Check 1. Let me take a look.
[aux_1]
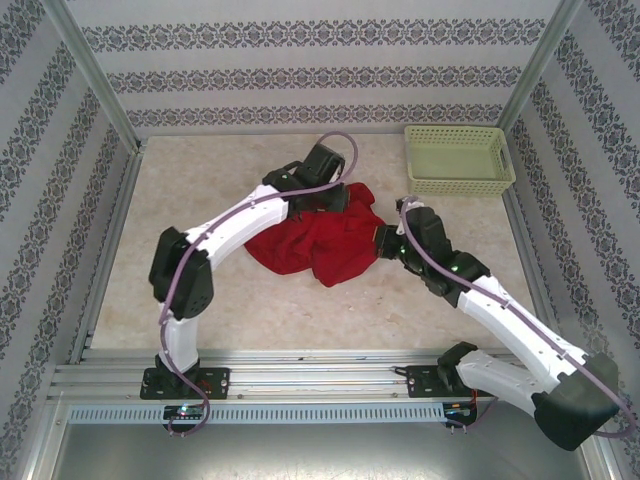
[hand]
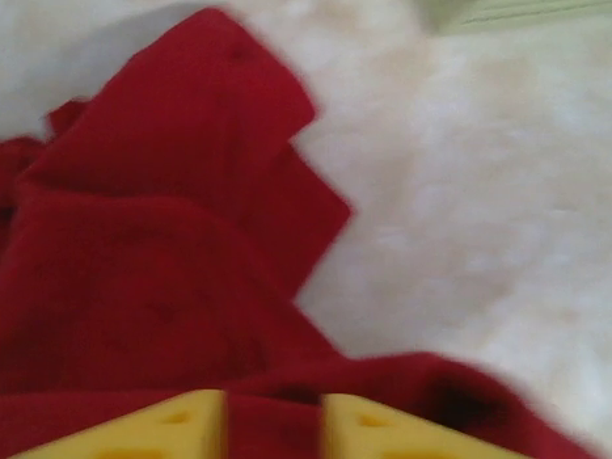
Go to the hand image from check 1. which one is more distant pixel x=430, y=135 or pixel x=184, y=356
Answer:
Pixel x=430, y=135.
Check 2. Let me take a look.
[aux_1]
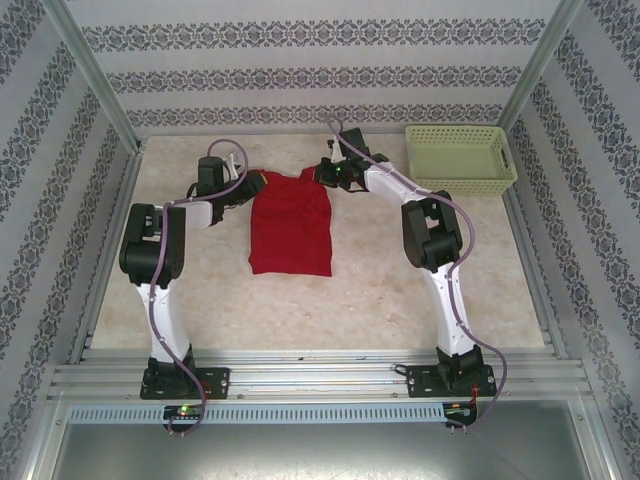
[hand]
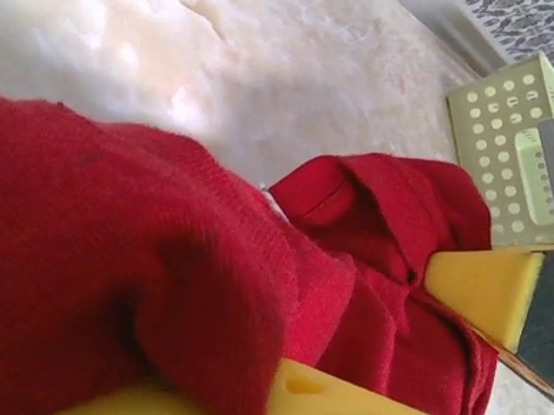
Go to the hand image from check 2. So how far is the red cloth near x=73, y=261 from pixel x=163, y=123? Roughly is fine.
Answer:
14 cm.
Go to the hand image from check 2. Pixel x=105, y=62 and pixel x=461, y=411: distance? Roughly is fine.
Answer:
17 cm.
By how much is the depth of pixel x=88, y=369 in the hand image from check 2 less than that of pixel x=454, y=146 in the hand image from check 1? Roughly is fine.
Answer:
25 cm.
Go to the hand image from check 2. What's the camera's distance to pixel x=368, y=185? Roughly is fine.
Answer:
20 cm.
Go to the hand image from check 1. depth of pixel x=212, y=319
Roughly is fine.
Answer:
20 cm.
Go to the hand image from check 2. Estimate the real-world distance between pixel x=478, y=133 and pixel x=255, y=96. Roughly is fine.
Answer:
30 cm.
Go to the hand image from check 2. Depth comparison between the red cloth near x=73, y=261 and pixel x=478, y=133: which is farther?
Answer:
Pixel x=478, y=133.
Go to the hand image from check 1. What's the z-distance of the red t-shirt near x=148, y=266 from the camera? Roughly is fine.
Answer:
19 cm.
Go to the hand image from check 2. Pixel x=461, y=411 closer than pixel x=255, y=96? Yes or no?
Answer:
Yes.
